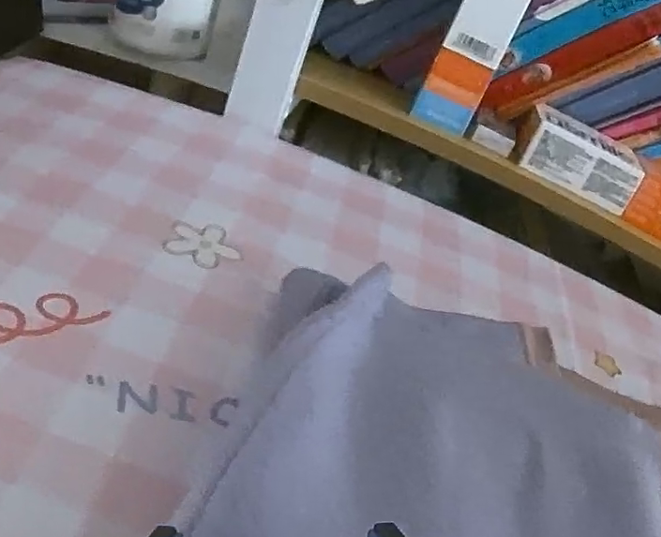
How far back from the lens is point [619, 461]? Tell me briefly.
Answer: Around 28.4 centimeters.
distance camera point [69, 105]
Tell me briefly.
Answer: 42.8 centimeters or so.
How far does the camera sit from point [103, 468]? Answer in a sentence.
Answer: Its depth is about 22.2 centimeters.
Is point [466, 146] more than 30 centimeters from where the picture was taken?
Answer: Yes.
Depth to point [65, 420], please. Tell me briefly.
Answer: Maybe 23.2 centimeters.
What's the spatial distance between point [88, 416] and point [619, 461]? Tell me briefly.
Answer: Straight line: 22.3 centimeters.
How far back from the lens is point [88, 416]? Answer in a sentence.
Answer: The camera is 23.8 centimeters from point [88, 416].
Find the depth of point [568, 513]. Tell me briefly.
Answer: Estimated at 25.3 centimeters.
